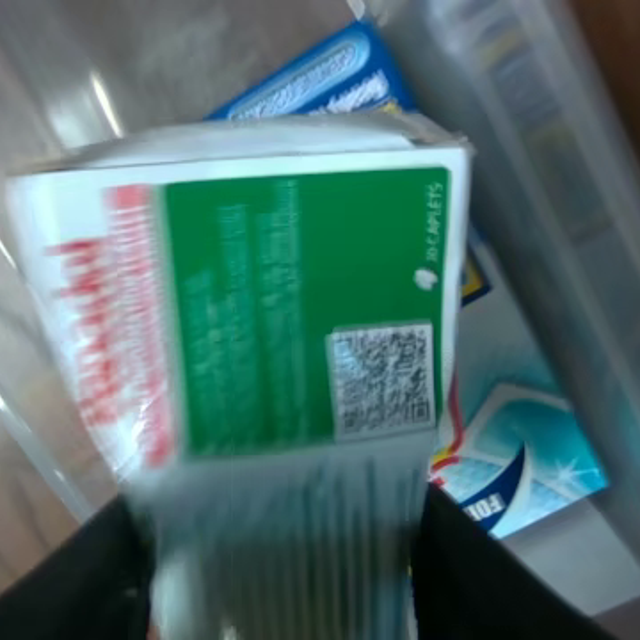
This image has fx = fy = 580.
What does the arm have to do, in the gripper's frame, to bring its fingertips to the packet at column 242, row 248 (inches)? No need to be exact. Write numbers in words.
Left: zero inches, up: two inches, back: zero inches
